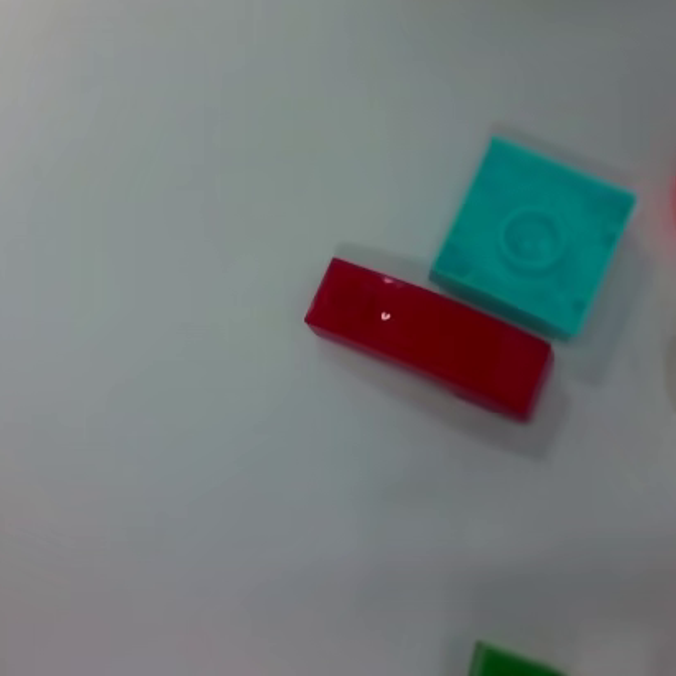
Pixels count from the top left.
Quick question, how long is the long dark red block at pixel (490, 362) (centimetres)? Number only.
4.8
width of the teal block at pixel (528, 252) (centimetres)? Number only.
3.1
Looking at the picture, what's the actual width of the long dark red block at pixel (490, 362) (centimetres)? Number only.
1.6
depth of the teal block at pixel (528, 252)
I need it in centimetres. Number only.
20.3
